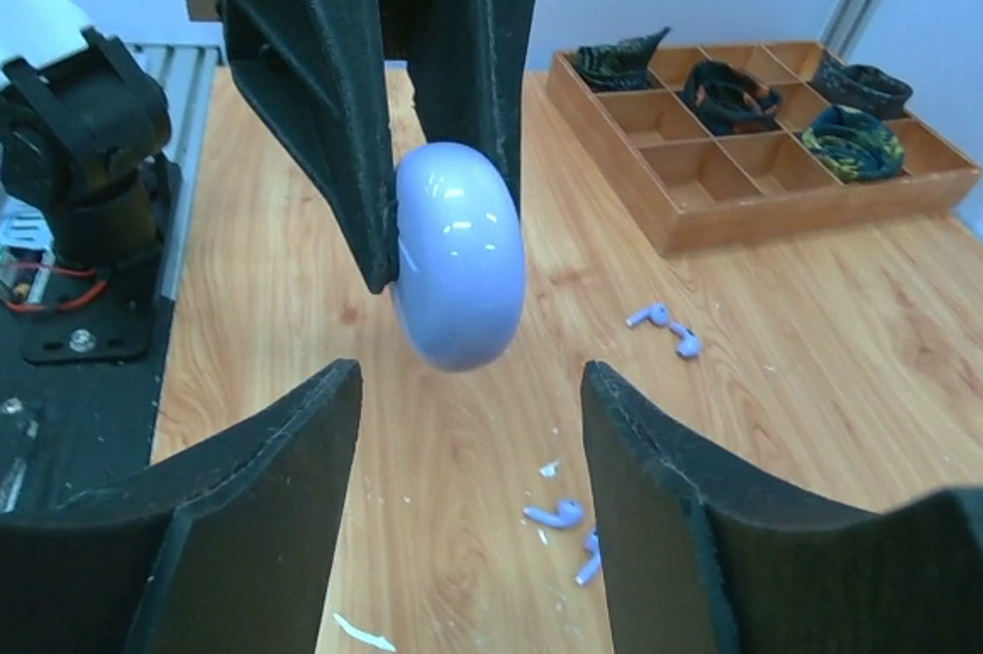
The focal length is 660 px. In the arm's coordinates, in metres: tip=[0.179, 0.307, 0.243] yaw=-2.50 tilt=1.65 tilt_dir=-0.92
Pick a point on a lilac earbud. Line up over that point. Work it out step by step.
Lilac earbud: at (568, 510)
Spot straight below the gripper: (469, 377)
Offset right in the picture ≈ 0.081 m
Offset up in the picture ≈ 0.084 m (measured in the arm's xy plane; from this camera angle, the point appears below the landing spot)
Picture right, in the arm's axes = (cos(yaw), sin(yaw)) = (cos(-2.50), sin(-2.50)) = (-0.801, -0.598)
Picture up, in the arm's axes = (-sin(yaw), cos(yaw)) = (0.598, -0.801)
Move = offset right * picture right + offset up * picture up = 0.081 * (-0.801, -0.598) + 0.084 * (0.598, -0.801) = (-0.015, -0.116) m
New position = tip + move = (0.179, 0.307) + (-0.015, -0.116) = (0.164, 0.191) m
Length of the move = sqrt((-0.015)^2 + (-0.116)^2) = 0.117 m
Lined up already (within 0.02 m)? 0.117 >= 0.02, so no
